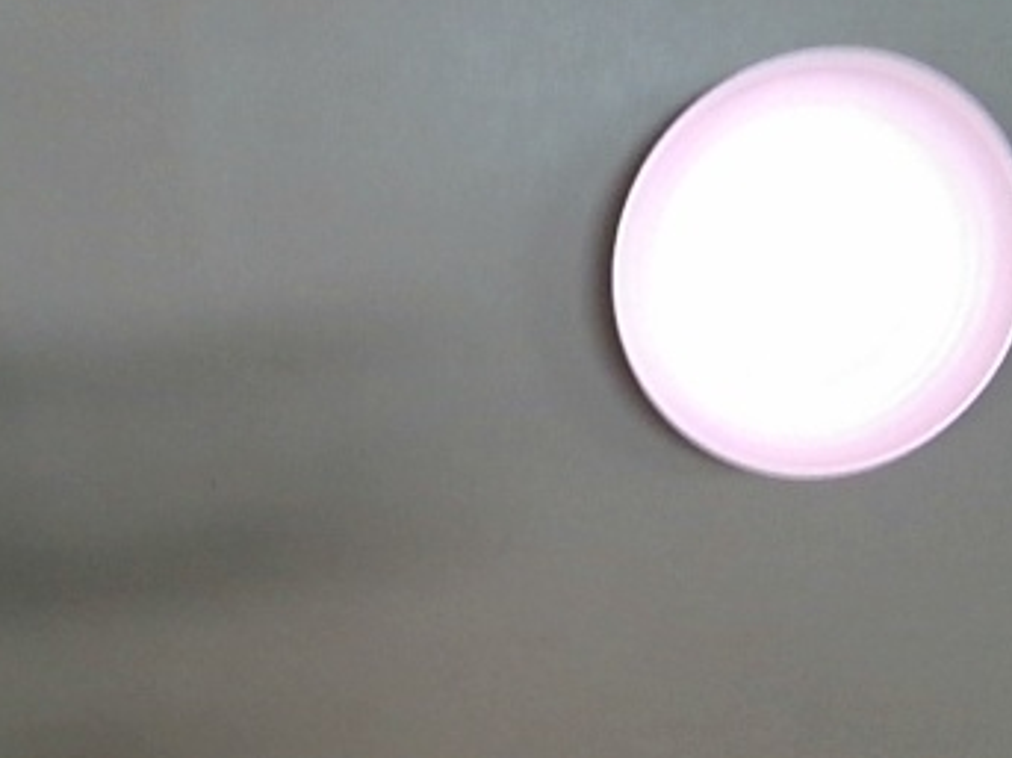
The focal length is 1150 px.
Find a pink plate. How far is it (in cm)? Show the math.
Position in the image: (824, 225)
Endpoints: (823, 48), (823, 476)
Span in the image = 476 − 48 = 428 px
Physical span ≈ 20.2 cm
Depth = focal length × physical span / span in the image = 1150 × 20.2 / 428 = 54.3 cm
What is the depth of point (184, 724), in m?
0.60
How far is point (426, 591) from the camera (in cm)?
58.9
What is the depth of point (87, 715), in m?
0.60
